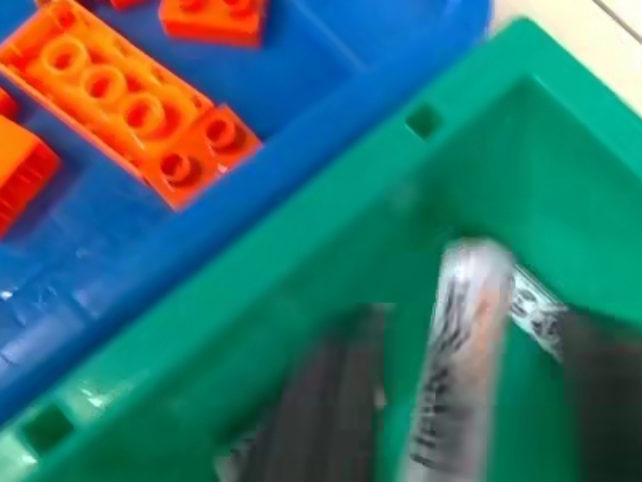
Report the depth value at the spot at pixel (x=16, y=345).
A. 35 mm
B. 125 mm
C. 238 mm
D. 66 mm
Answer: B
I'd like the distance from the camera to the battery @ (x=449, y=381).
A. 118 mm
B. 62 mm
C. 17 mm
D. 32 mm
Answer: A
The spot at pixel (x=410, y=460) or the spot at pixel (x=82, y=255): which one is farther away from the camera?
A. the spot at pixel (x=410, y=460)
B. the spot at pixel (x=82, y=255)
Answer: B
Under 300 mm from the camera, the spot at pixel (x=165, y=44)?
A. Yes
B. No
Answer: A
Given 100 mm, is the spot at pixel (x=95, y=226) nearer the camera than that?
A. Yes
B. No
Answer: B
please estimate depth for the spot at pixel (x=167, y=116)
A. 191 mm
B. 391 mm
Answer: A
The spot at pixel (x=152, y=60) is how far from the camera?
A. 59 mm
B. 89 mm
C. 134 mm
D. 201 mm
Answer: D
